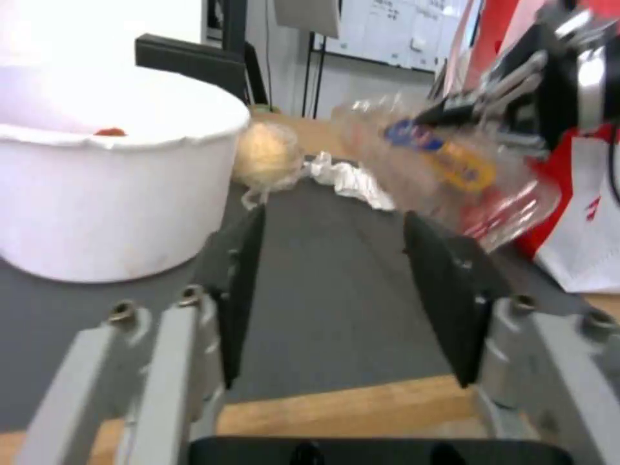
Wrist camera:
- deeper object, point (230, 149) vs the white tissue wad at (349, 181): white tissue wad at (349, 181)
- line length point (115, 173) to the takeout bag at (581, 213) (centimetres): 44.6
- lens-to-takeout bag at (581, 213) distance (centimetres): 34.1
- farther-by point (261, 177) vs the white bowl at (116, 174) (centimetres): 19.4
